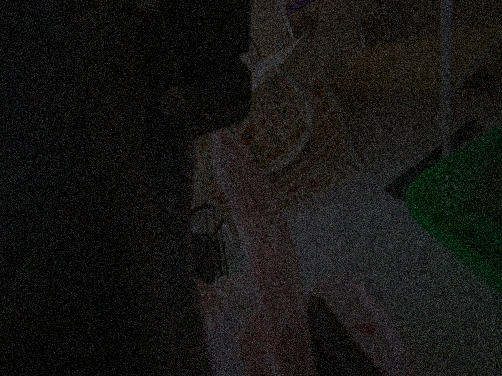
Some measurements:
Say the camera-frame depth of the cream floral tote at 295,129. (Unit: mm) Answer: 446
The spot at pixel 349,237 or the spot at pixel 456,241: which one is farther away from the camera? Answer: spot at pixel 349,237
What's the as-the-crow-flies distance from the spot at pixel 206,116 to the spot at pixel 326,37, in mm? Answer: 702
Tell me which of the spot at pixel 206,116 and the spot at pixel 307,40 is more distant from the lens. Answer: spot at pixel 307,40
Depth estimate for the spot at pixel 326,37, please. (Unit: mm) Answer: 623
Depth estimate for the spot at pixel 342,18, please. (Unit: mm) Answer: 602
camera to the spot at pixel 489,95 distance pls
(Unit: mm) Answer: 485
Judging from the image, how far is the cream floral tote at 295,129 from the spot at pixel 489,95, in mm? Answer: 444
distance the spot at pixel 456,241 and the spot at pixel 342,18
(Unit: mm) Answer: 605
